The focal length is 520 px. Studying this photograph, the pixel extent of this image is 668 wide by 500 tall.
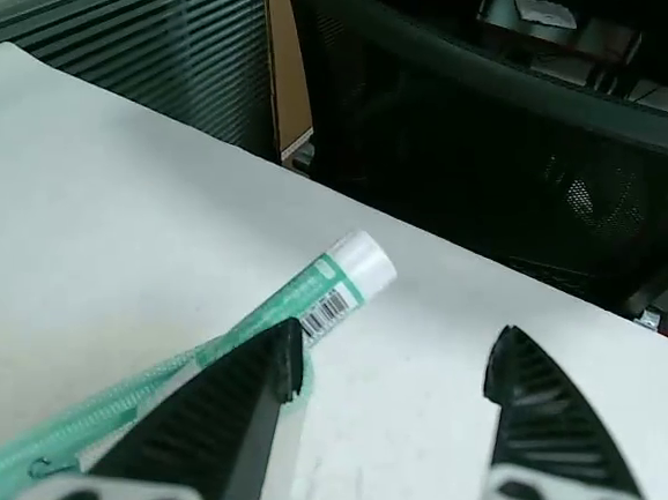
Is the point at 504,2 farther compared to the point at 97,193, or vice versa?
the point at 504,2

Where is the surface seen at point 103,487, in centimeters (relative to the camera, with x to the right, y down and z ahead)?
(-3.4, 3.5, 7.7)

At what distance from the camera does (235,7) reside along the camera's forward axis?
104.3cm

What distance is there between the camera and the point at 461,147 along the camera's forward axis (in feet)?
1.552

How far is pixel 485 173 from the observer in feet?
1.591

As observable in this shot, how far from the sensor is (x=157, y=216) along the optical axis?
1.582 ft

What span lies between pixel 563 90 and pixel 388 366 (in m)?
0.231

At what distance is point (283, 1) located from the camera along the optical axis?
1034mm

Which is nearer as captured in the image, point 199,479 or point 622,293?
point 199,479

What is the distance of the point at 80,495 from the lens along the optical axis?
0.246 feet

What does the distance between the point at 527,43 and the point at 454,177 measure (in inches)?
26.73

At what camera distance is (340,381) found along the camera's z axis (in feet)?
1.279

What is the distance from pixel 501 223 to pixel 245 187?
263 millimetres

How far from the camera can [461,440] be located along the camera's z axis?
1.212 ft

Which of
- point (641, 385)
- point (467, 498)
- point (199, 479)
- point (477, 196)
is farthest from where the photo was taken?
point (477, 196)

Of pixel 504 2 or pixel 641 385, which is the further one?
pixel 504 2

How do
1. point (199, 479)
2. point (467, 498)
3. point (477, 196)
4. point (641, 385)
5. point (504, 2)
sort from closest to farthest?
point (199, 479) → point (467, 498) → point (641, 385) → point (477, 196) → point (504, 2)

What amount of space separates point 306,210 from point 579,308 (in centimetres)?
26.7

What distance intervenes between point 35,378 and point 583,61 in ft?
3.528

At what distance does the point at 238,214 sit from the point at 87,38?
1.643 feet

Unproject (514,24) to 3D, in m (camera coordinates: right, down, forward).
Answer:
(0.360, -0.449, 1.044)

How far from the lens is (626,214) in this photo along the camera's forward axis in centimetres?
44.9

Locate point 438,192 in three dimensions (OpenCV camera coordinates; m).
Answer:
(0.110, -0.061, 0.547)
